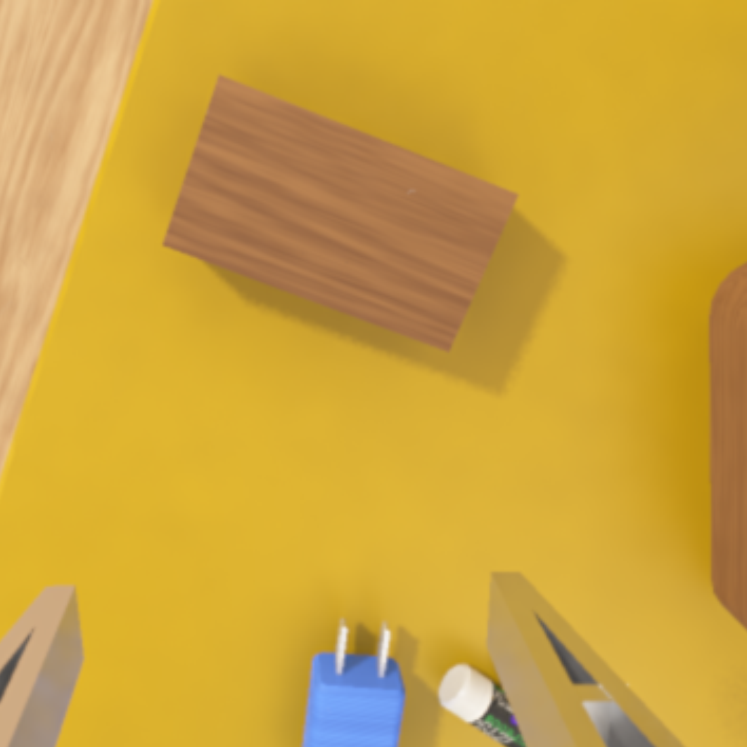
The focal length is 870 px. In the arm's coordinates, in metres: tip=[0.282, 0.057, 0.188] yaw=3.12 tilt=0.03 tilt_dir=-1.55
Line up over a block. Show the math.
Block: at (336, 216)
Going straight down, the gripper lands at: (278, 374)
Offset right in the picture: about 0.015 m
Offset up in the picture: about 0.046 m
Picture right, in the arm's axes = (cos(yaw), sin(yaw)) = (cos(3.12), sin(3.12)) = (-1.000, 0.022)
Picture up, in the arm's axes = (-sin(yaw), cos(yaw)) = (-0.022, -1.000)
Move = offset right * picture right + offset up * picture up = 0.015 * (-1.000, 0.022) + 0.046 * (-0.022, -1.000) = (-0.016, -0.046) m
Goal = tip + move = (0.282, 0.057) + (-0.016, -0.046) = (0.266, 0.011) m
Distance to move = sqrt((-0.016)^2 + (-0.046)^2) = 0.049 m
Lined up before the move (within 0.02 m)? 0.049 >= 0.02, so no
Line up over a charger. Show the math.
Charger: at (351, 729)
Going straight down, the gripper lands at: (278, 374)
Offset right in the picture: about 0.017 m
Offset up in the picture: about -0.104 m
Picture right, in the arm's axes = (cos(yaw), sin(yaw)) = (cos(3.12), sin(3.12)) = (-1.000, 0.022)
Picture up, in the arm's axes = (-sin(yaw), cos(yaw)) = (-0.022, -1.000)
Move = offset right * picture right + offset up * picture up = 0.017 * (-1.000, 0.022) + (-0.104) * (-0.022, -1.000) = (-0.015, 0.104) m
Goal = tip + move = (0.282, 0.057) + (-0.015, 0.104) = (0.267, 0.161) m
Distance to move = sqrt((-0.015)^2 + 0.104^2) = 0.105 m
Lined up before the move (within 0.02 m)? 0.105 >= 0.02, so no
